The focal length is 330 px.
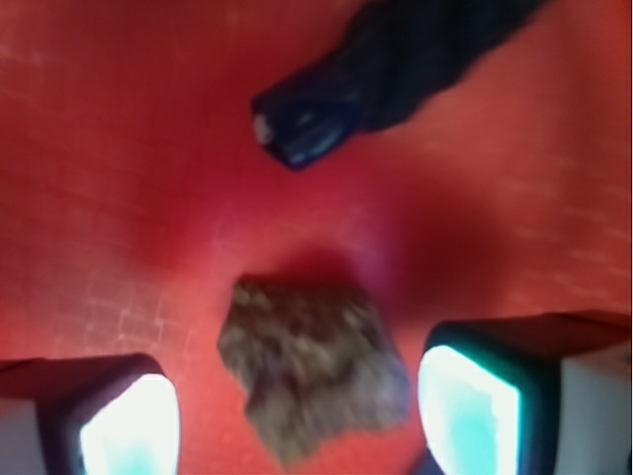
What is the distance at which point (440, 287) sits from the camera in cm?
7.3

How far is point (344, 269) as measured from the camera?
0.070 meters

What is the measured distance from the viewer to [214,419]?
9.1cm

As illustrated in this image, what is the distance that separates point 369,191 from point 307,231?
1.5 cm

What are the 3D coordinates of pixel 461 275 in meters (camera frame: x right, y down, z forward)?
(0.036, 0.007, 0.071)

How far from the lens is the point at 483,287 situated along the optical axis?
0.073 m

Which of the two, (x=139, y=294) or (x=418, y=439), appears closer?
(x=139, y=294)

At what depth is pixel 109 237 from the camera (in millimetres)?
67

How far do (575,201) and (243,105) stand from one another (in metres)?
0.070

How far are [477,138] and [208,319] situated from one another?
0.223 ft

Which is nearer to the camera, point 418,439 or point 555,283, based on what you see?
point 555,283

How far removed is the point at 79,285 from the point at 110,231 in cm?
1.7

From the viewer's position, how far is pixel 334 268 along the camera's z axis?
70 mm

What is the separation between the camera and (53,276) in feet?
0.233

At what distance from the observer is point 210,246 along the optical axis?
68mm

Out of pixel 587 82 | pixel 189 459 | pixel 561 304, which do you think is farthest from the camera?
pixel 189 459

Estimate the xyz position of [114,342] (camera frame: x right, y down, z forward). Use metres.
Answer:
(-0.046, 0.025, 0.079)

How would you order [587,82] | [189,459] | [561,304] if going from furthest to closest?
[189,459], [561,304], [587,82]

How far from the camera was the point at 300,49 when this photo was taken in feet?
0.174

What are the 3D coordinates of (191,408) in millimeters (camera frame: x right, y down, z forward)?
(-30, 46, 89)

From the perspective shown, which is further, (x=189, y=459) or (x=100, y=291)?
(x=189, y=459)
